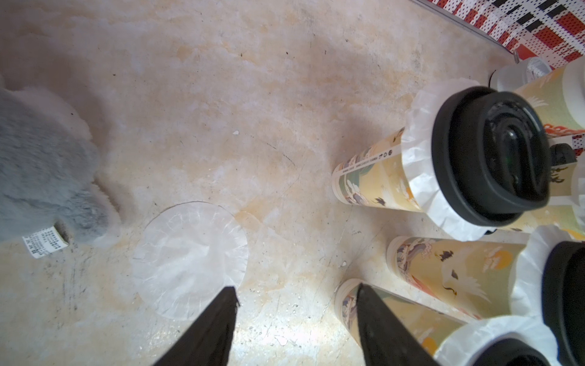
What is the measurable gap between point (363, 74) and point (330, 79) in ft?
0.210

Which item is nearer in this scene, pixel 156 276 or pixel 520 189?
pixel 520 189

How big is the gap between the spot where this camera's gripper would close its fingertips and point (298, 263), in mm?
181

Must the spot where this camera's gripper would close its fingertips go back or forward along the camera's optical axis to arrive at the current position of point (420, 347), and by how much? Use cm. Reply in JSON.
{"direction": "back", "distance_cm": 3.5}

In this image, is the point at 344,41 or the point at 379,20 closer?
the point at 344,41

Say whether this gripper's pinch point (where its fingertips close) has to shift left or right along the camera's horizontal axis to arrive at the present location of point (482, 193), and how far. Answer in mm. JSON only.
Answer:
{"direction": "right", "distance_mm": 109}

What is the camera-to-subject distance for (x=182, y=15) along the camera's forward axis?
0.259 m

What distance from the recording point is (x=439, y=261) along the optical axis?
22.7 cm

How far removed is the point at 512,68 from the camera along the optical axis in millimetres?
410

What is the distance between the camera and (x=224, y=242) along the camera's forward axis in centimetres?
24.4

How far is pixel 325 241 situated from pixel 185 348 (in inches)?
9.32

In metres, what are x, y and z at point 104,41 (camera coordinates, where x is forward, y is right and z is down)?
(0.230, -0.215, -0.147)

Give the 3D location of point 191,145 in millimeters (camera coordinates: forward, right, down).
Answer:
(246, -124, -39)

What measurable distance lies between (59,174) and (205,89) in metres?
0.158

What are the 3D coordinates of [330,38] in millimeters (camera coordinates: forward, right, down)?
(325, 55, -210)

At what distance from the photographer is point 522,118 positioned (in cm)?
13.0

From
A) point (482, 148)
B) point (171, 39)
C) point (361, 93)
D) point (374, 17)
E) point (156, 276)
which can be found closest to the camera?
point (482, 148)

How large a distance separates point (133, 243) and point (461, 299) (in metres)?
0.337

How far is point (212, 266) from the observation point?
238 mm

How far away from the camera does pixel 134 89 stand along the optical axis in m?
0.234

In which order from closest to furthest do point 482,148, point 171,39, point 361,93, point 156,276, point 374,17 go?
point 482,148, point 156,276, point 171,39, point 361,93, point 374,17

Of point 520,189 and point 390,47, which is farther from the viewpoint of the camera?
point 390,47

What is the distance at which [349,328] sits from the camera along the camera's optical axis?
24.0 centimetres

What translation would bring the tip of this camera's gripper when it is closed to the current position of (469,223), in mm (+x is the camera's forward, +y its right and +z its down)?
(37, 112, -25)

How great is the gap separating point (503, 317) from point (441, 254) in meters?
0.114

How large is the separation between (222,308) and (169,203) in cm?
19.0

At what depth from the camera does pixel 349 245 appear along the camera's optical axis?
0.294 m
